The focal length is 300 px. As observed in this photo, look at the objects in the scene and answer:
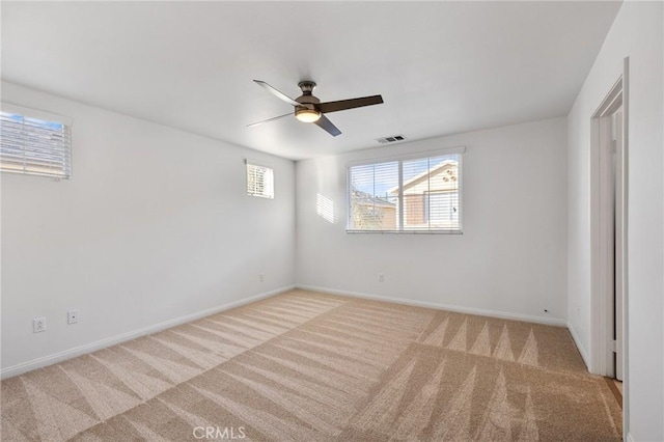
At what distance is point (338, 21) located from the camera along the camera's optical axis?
1811mm

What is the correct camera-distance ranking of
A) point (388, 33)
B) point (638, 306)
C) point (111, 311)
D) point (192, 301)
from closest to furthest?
1. point (638, 306)
2. point (388, 33)
3. point (111, 311)
4. point (192, 301)

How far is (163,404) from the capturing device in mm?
2105

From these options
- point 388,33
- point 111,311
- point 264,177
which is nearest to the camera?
point 388,33

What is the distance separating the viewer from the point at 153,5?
166 centimetres

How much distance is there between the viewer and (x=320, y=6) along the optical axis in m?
1.69

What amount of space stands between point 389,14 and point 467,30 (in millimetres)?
563

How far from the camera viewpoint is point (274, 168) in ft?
17.4

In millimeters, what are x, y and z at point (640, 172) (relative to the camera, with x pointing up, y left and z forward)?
(241, -1540, 1478)

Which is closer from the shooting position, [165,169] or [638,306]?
[638,306]

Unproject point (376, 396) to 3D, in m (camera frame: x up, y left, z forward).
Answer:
(-1.29, -0.32, 2.18)

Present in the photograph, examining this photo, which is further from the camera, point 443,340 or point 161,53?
point 443,340

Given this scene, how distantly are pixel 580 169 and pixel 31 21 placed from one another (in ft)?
14.4

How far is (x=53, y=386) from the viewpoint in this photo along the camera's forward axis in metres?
2.35

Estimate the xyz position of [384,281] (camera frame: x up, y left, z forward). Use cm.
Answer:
(-98, -85, 480)

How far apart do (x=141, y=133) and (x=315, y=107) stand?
7.56 feet

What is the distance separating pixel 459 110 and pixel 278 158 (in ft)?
10.4

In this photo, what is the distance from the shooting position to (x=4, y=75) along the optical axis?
242 cm

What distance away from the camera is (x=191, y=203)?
3.97 metres

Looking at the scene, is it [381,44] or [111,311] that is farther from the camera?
[111,311]

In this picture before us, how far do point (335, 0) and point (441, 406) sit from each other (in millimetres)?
2646

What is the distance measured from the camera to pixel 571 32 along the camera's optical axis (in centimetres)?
195

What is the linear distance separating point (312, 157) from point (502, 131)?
303cm
